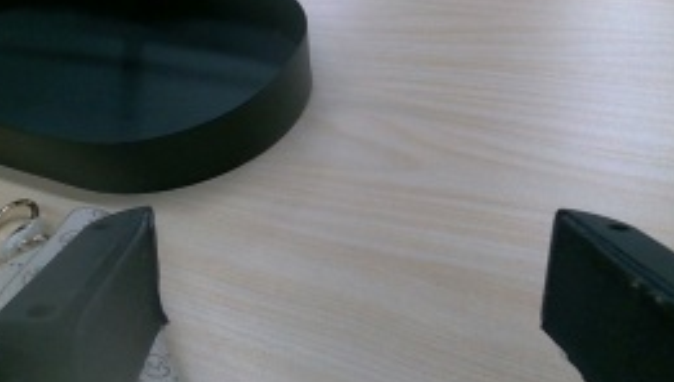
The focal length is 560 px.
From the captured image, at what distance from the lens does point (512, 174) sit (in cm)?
23.7

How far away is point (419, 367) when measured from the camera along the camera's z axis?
17.7 centimetres

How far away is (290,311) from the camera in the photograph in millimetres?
195

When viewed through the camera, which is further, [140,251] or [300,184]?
[300,184]

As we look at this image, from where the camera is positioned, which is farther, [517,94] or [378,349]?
[517,94]

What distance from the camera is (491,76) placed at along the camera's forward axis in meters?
0.287

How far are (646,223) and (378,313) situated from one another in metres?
0.107

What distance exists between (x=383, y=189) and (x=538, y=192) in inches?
2.40

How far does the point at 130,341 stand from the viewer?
8.5 cm

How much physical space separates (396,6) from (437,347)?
0.755 feet

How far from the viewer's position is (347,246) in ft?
0.704

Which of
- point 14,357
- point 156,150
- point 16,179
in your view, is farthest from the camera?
point 16,179

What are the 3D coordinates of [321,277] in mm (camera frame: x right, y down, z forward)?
(-6, 32, 205)

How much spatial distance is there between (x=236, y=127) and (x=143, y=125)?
0.066m

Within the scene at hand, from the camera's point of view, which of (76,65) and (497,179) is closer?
(497,179)

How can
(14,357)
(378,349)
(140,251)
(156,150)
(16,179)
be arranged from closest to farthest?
(14,357), (140,251), (378,349), (156,150), (16,179)

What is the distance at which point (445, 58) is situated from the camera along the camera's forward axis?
30.2 centimetres

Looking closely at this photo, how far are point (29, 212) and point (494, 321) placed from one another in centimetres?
19.7

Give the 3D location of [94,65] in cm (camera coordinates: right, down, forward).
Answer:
(-14.1, -7.3, 32.0)

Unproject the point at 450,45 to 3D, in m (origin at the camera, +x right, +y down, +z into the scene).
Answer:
(0.061, -0.079, 0.309)

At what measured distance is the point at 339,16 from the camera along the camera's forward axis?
34.2 cm

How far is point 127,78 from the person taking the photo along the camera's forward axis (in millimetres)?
306

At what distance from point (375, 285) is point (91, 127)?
171mm
